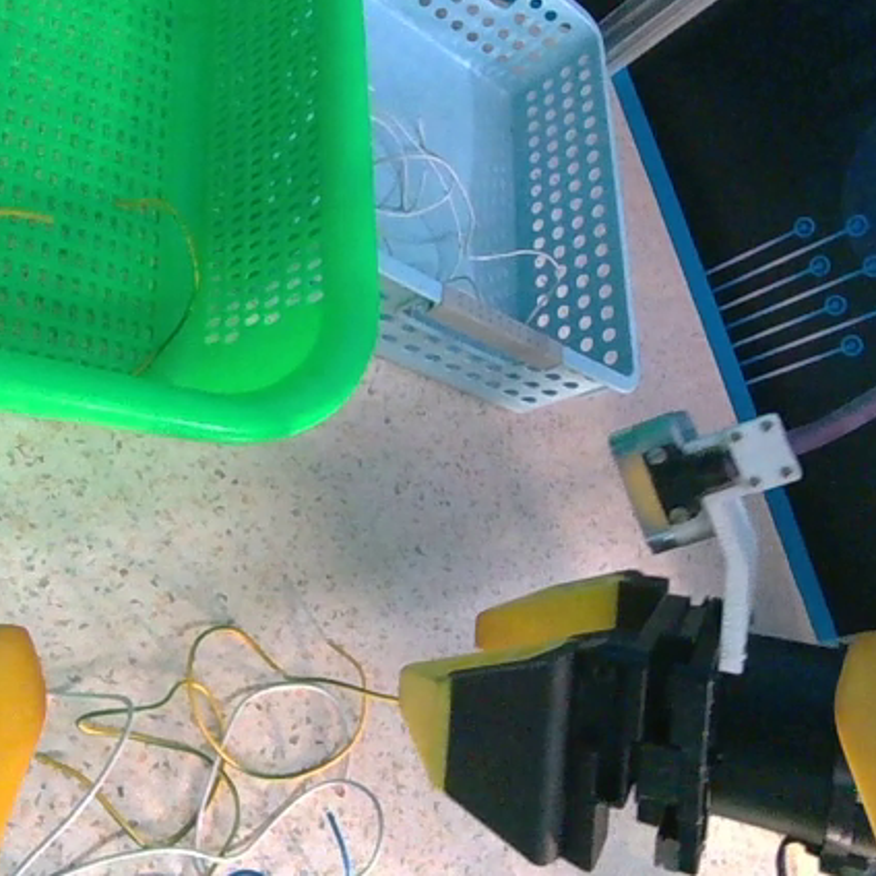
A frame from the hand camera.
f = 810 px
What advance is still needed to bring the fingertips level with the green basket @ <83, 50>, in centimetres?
Approx. 32.5 centimetres.

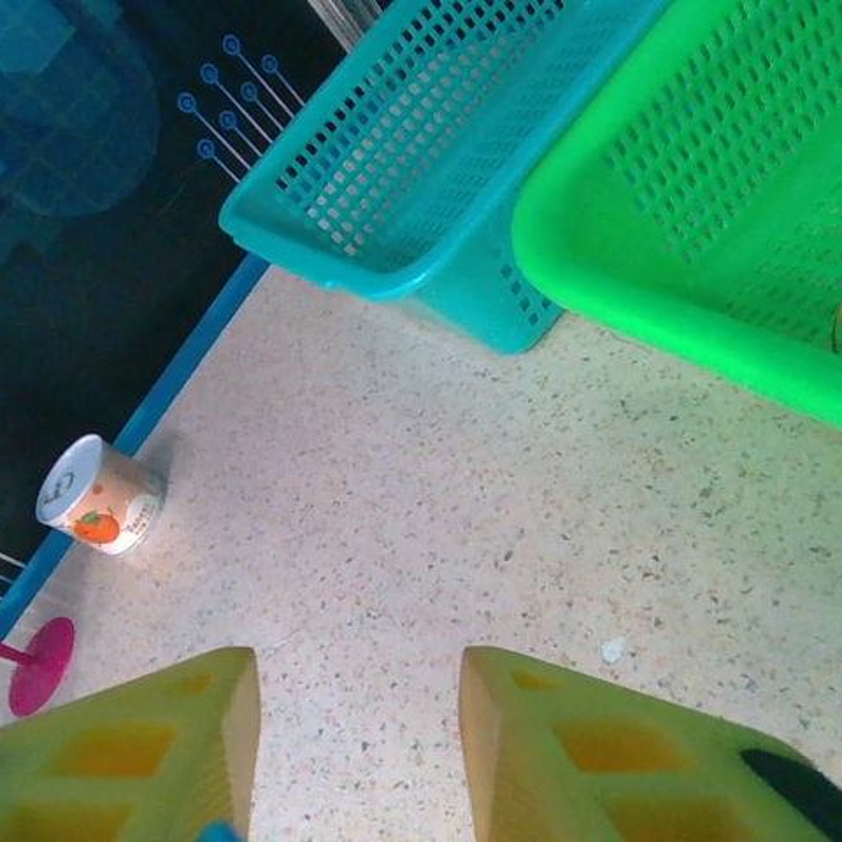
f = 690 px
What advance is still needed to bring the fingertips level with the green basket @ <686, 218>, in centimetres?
Approx. 24.2 centimetres.

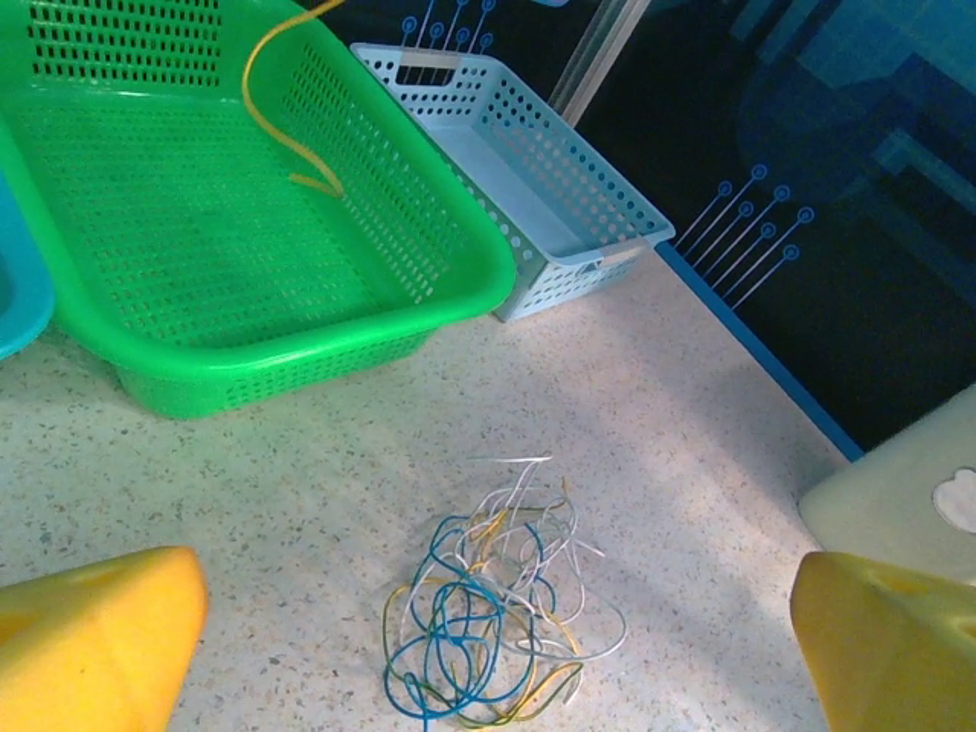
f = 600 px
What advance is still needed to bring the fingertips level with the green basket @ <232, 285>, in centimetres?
Approx. 30.9 centimetres.

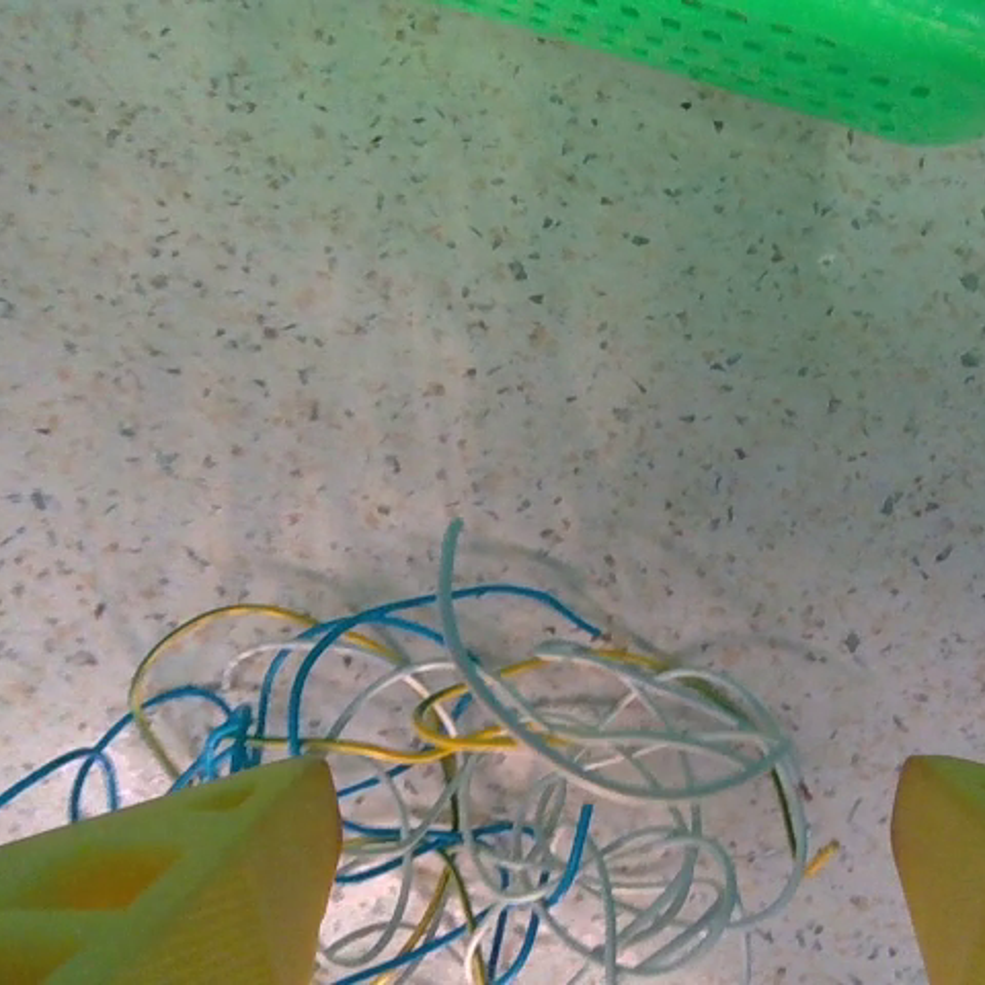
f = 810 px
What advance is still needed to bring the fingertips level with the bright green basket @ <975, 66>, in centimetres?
Approx. 3.2 centimetres.

